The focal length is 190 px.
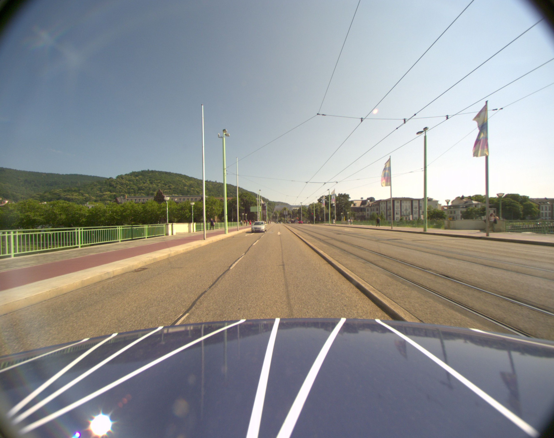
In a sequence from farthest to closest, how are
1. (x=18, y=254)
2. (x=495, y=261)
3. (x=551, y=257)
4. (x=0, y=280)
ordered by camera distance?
(x=551, y=257) > (x=18, y=254) > (x=495, y=261) > (x=0, y=280)

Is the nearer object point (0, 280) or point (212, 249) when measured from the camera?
point (0, 280)

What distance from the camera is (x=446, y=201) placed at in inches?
900

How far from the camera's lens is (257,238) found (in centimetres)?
1799

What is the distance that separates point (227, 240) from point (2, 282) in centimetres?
1201

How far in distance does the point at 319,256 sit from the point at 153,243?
36.9 feet

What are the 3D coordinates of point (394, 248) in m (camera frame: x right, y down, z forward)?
(5.89, 1.40, 9.88)

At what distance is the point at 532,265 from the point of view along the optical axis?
6.11m

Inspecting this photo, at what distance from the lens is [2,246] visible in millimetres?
7123

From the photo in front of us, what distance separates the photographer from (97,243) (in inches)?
430

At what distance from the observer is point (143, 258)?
805 centimetres

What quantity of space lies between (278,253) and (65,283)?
23.2 ft

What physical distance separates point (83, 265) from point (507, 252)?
18.0m

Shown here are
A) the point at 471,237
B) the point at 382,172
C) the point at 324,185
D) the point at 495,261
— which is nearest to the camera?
the point at 495,261

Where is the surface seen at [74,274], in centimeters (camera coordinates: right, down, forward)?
(-595, 156, 570)

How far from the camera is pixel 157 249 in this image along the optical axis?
10540 millimetres

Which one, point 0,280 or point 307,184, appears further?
point 307,184

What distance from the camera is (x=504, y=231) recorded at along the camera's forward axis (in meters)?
17.3

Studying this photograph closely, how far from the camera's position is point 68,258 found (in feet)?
26.7

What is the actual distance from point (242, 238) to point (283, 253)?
9532mm

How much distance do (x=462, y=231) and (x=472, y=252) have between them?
1359 centimetres

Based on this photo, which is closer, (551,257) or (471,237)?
(551,257)

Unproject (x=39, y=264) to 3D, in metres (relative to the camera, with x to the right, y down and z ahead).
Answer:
(-8.62, 1.55, 7.02)
